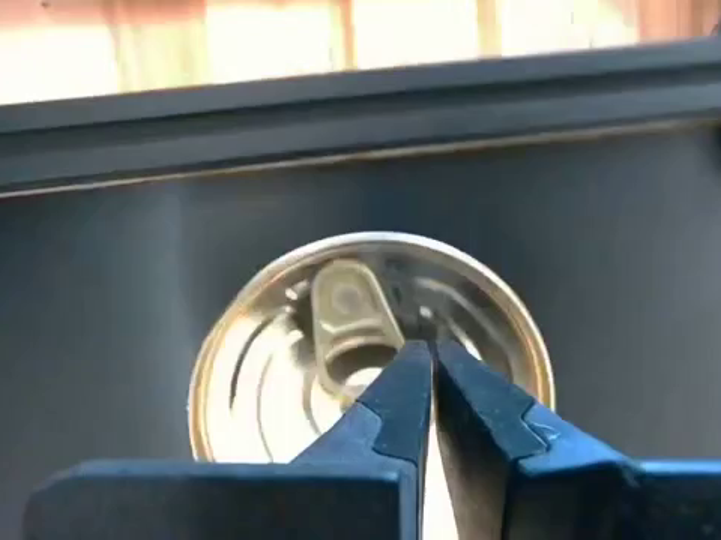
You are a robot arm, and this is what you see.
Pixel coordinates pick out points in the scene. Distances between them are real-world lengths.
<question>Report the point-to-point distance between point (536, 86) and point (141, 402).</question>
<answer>15.2cm</answer>
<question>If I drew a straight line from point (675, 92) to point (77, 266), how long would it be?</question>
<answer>18.0cm</answer>
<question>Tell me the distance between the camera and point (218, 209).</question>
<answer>14.9cm</answer>
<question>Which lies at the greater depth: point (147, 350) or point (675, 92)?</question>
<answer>point (147, 350)</answer>
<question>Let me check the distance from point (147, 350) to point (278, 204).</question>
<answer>6.2cm</answer>
